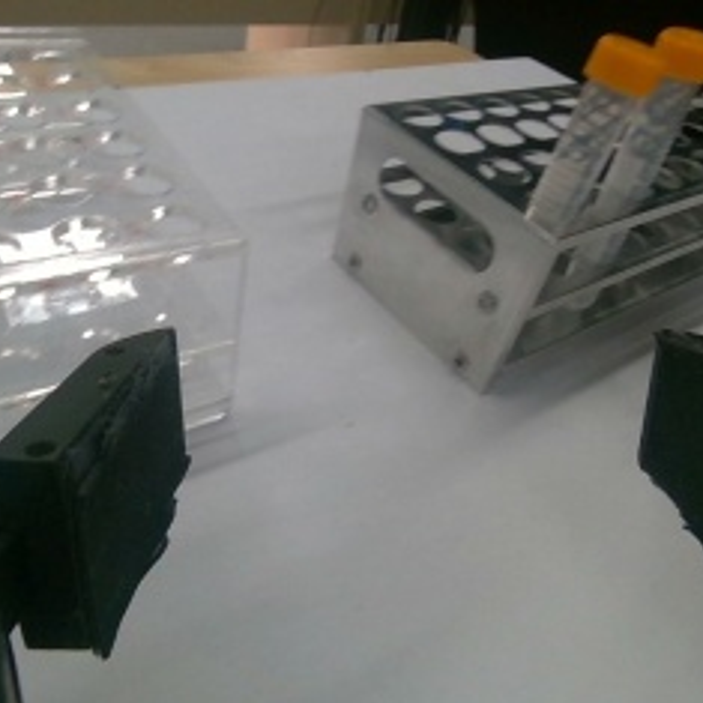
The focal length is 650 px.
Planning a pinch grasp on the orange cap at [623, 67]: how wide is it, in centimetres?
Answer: 2.0 centimetres.
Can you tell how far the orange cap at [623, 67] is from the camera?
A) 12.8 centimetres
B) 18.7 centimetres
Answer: B)
